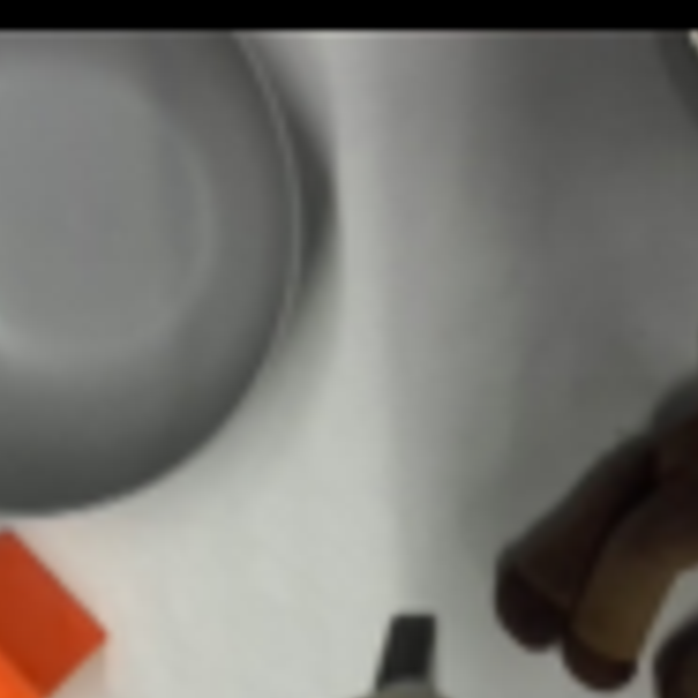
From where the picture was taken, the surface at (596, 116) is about 0.305 metres away.
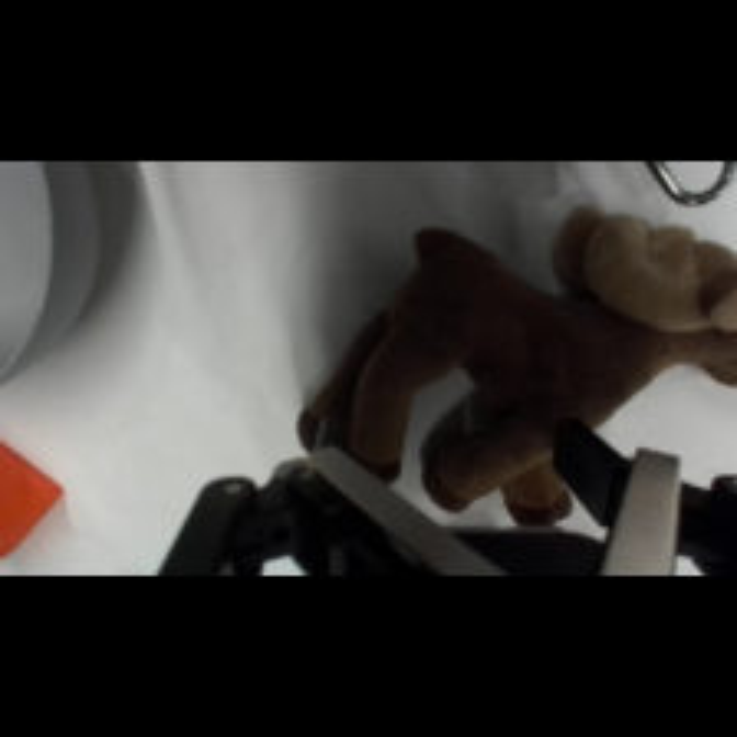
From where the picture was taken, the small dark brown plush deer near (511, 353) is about 0.159 metres away.
